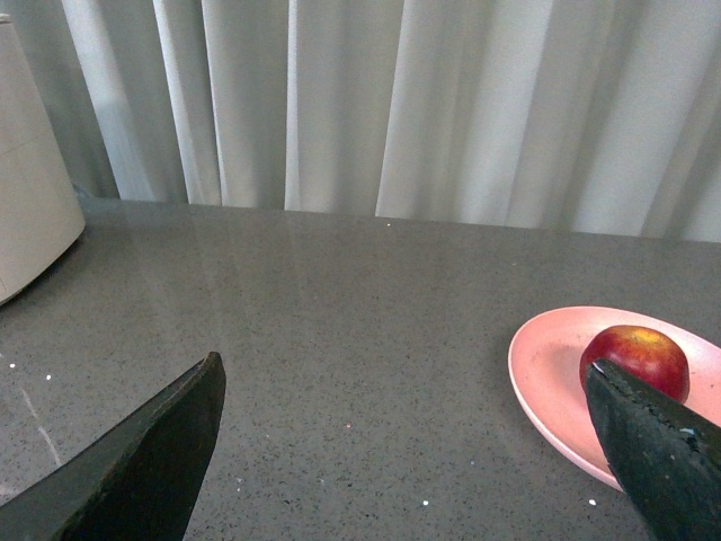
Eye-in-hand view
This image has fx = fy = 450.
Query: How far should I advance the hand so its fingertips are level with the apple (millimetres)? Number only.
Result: 204
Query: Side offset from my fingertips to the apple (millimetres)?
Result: right by 220
